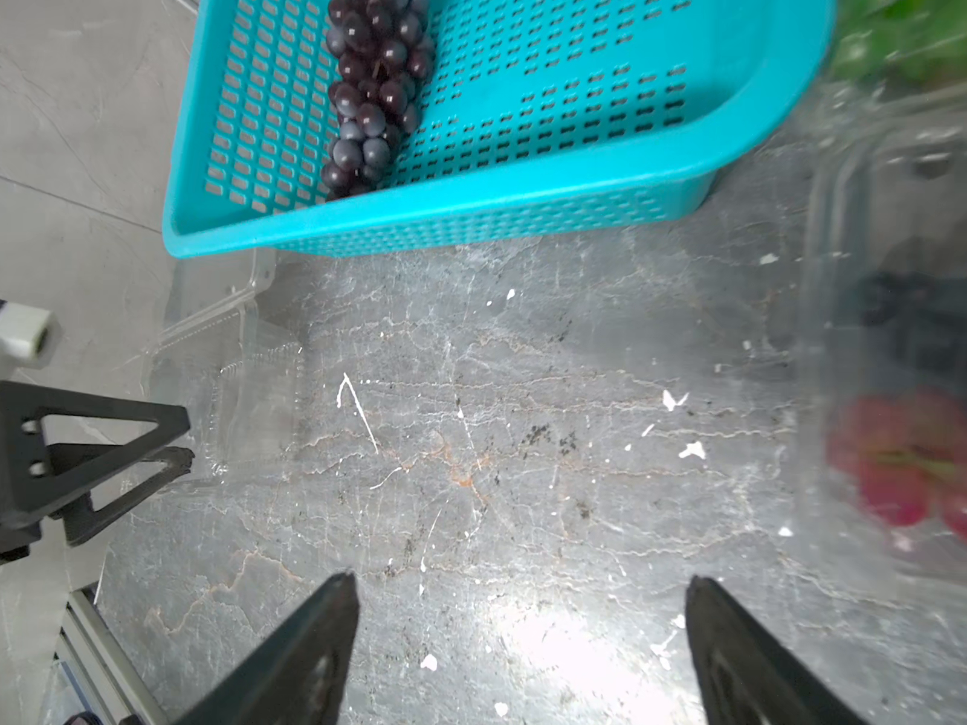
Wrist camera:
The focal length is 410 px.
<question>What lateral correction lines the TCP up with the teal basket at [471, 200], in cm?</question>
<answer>2.1 centimeters to the left.</answer>
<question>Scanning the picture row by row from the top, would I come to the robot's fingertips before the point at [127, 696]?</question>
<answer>Yes.</answer>
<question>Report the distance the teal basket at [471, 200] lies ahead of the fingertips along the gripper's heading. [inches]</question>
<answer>3.4 inches.</answer>
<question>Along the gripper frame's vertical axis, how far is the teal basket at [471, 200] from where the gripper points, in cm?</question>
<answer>7.2 centimeters up.</answer>
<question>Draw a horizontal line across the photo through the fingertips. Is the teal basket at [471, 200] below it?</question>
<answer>No.</answer>
